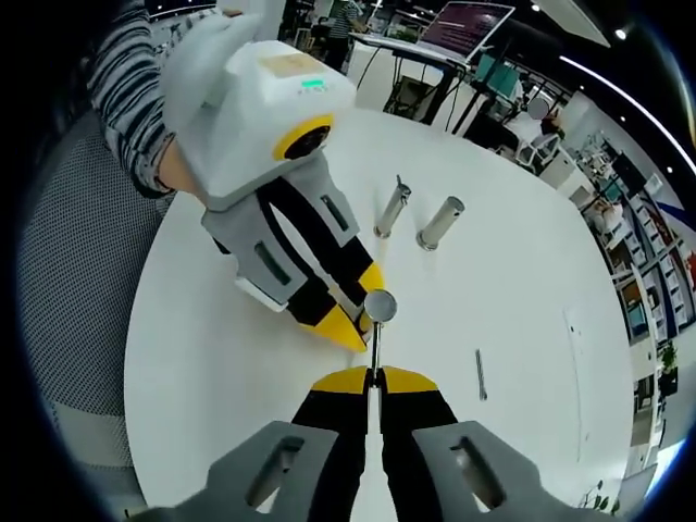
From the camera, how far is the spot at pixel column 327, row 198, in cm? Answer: 13.9 centimeters from the camera.
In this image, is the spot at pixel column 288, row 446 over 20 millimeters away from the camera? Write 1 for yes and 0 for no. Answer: 1
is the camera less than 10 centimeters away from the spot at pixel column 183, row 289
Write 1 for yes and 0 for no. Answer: 0
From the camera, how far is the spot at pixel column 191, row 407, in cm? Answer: I'd say 11.2 centimeters.
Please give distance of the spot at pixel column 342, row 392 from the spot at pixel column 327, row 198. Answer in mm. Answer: Close to 110 millimeters.
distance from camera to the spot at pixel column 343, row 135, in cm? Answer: The camera is 32.3 centimeters from the spot at pixel column 343, row 135.
